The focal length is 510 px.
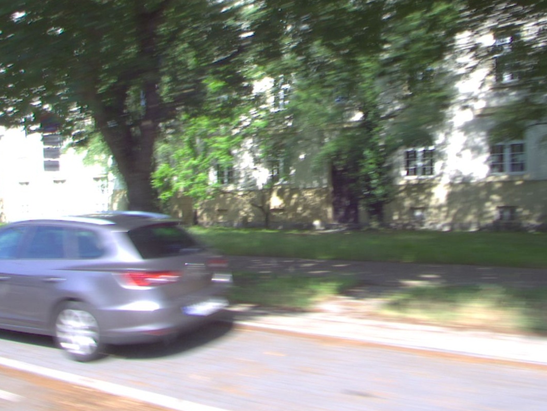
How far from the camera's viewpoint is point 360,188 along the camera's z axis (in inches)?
912

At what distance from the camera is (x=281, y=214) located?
29.7 metres

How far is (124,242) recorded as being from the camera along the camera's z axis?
17.5 feet

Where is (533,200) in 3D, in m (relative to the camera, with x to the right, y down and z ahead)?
(11.52, -0.19, 23.08)

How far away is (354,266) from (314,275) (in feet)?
5.98

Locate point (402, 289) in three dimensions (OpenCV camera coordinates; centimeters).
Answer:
(208, 129, 826)

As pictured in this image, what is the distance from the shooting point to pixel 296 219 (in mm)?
29039

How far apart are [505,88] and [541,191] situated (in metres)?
14.0

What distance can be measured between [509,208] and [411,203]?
174 inches

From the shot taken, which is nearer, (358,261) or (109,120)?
(109,120)

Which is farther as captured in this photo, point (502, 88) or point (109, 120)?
point (502, 88)

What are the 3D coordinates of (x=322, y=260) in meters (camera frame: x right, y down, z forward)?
(1.15, 1.25, 12.01)

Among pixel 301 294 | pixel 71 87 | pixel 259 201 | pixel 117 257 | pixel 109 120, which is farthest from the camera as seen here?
pixel 259 201

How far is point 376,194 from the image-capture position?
2314 centimetres

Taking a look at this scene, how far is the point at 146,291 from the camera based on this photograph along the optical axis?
4874 mm

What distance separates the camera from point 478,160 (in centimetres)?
2437

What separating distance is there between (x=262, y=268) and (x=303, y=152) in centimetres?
1860

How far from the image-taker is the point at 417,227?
84.1 feet

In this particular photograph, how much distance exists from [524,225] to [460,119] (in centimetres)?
552

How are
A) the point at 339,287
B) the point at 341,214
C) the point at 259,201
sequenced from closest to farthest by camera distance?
1. the point at 339,287
2. the point at 341,214
3. the point at 259,201

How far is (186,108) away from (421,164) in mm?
18153

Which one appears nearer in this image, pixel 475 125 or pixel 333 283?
pixel 333 283

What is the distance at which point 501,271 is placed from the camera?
9.76 metres
